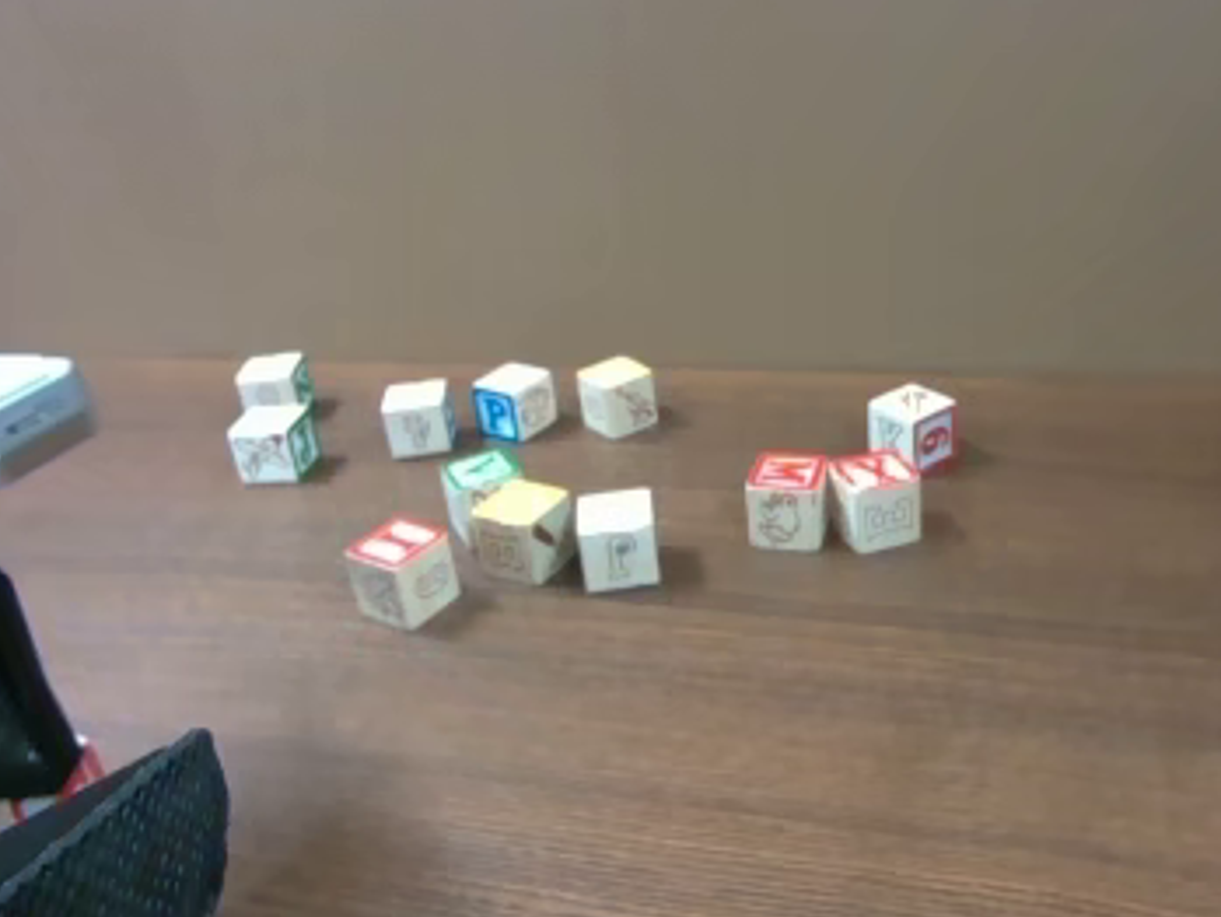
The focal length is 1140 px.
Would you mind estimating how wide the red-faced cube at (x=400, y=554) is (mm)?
That'd be about 39 mm.
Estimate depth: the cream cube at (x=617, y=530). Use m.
0.449 m from the camera.
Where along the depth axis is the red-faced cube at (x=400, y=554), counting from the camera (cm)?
44.0 cm.
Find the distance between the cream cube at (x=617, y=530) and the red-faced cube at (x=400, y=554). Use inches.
They're about 3.3 in apart.
